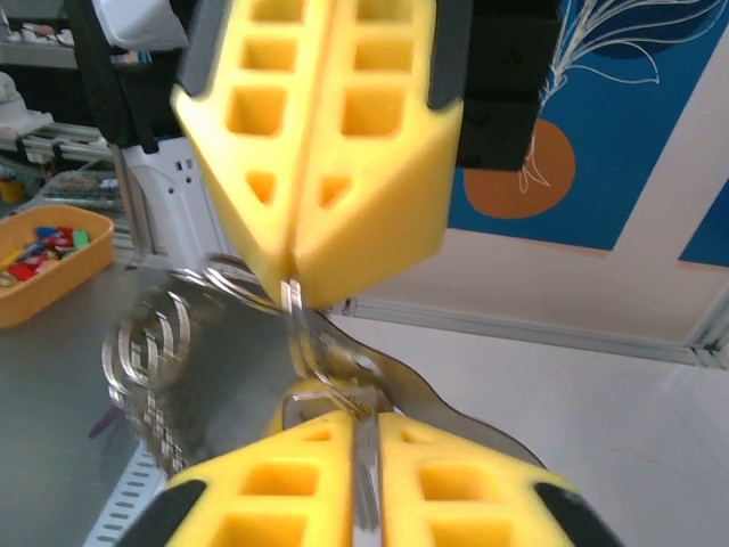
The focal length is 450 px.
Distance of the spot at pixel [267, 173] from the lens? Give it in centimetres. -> approx. 7.0 cm
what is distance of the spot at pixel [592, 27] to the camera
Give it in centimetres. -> approx. 55.1 cm
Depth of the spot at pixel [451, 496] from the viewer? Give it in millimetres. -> approx. 72 mm
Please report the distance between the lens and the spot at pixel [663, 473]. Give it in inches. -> approx. 21.7 in
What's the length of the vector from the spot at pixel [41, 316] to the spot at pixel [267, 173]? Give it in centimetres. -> approx. 73.2 cm
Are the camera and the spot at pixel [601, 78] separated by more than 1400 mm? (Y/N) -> N
